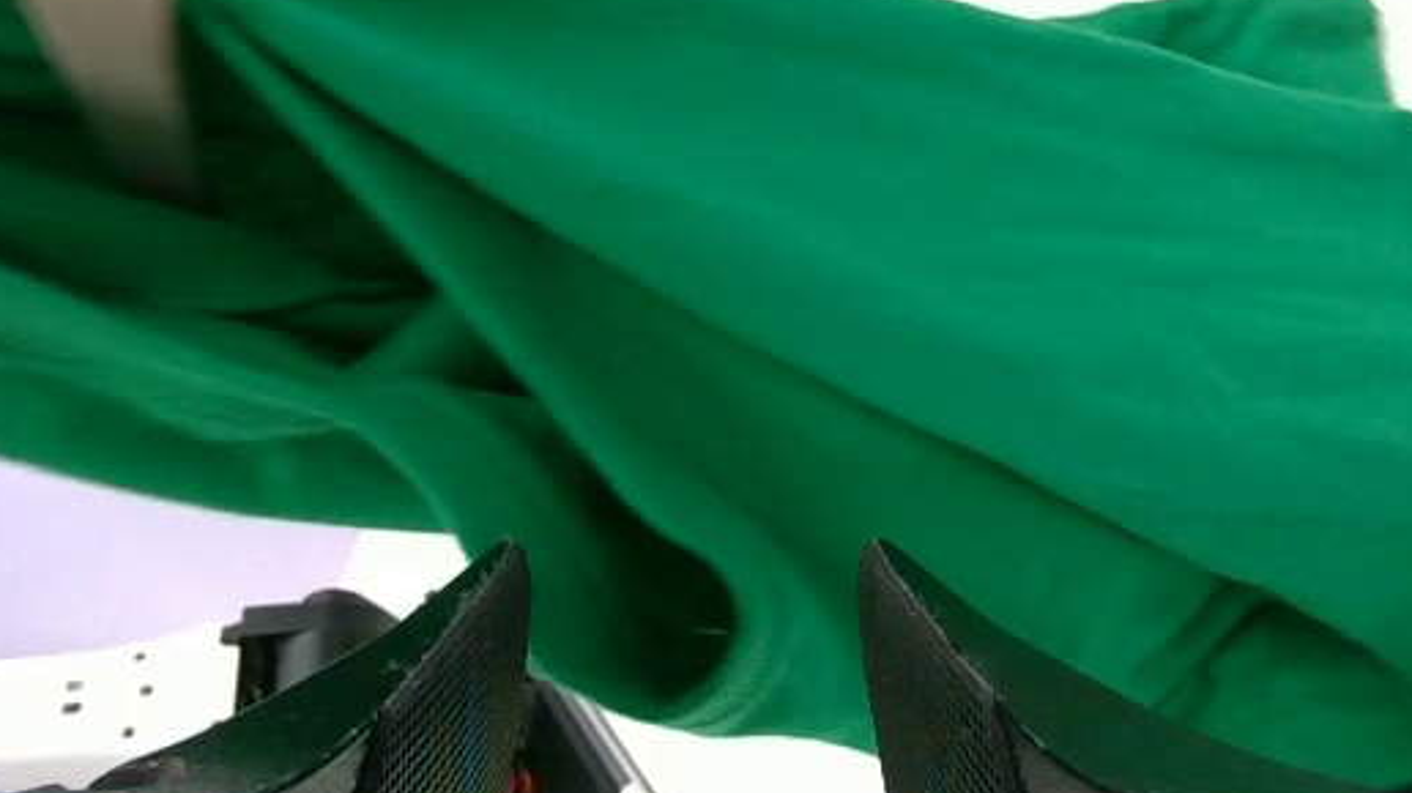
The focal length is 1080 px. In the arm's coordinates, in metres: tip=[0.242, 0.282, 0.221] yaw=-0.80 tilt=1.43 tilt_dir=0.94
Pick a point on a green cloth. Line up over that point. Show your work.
Green cloth: at (693, 266)
Going straight down, the gripper lands at: (1359, 723)
Offset right in the picture ~ 0.006 m (measured parallel to the ground, though from here the point appears left of the landing spot)
Offset up in the picture ~ 0.040 m
Picture right, in the arm's axes = (cos(yaw), sin(yaw)) = (cos(-0.80), sin(-0.80)) = (0.697, -0.717)
Picture up, in the arm's axes = (-sin(yaw), cos(yaw)) = (0.717, 0.697)
Move = offset right * picture right + offset up * picture up = 0.006 * (0.697, -0.717) + 0.040 * (0.717, 0.697) = (0.033, 0.024) m
New position = tip + move = (0.242, 0.282) + (0.033, 0.024) = (0.275, 0.306) m
Distance to move = sqrt(0.033**2 + 0.024**2) = 0.041 m
Lined up before moving (within 0.02 m)? 0.041 >= 0.02, so no
